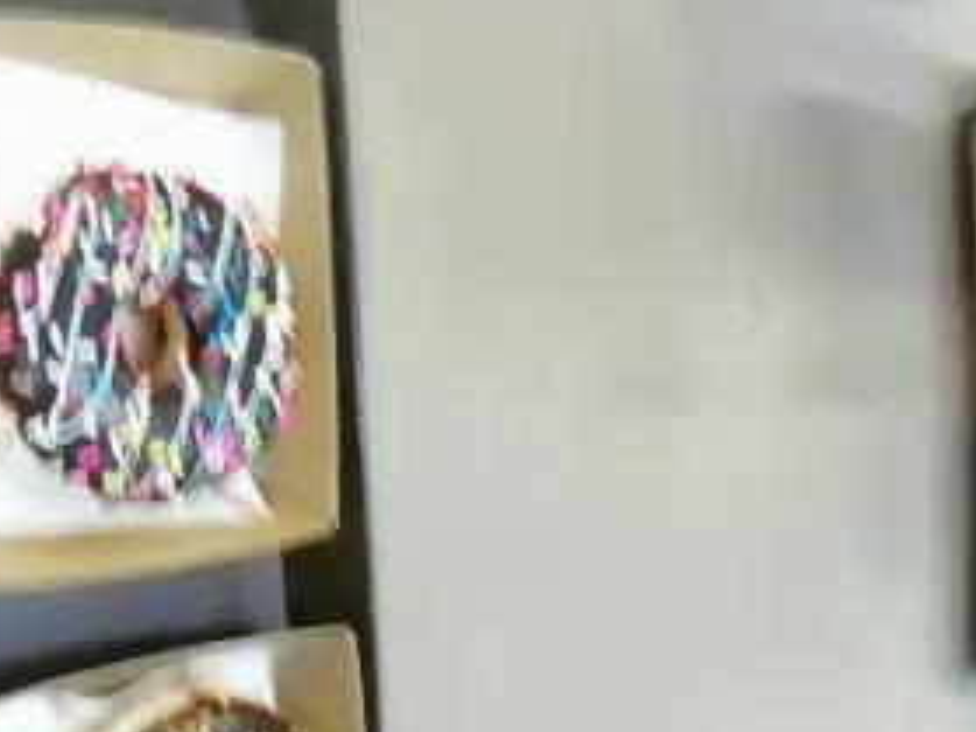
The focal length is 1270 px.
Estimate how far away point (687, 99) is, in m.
0.510
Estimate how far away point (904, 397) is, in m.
0.637
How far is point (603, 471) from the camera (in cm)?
49.8
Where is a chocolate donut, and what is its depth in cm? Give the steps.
Pixel: (138, 327)
Edges: (17, 232), (264, 444)
Size in pixels = √((264 − 17)² + (444 − 232)²) = 326 px
Physical size ≈ 9.0 cm
Depth = focal length × physical size / size in pixels = 1270 × 9.0 / 326 = 35.1 cm
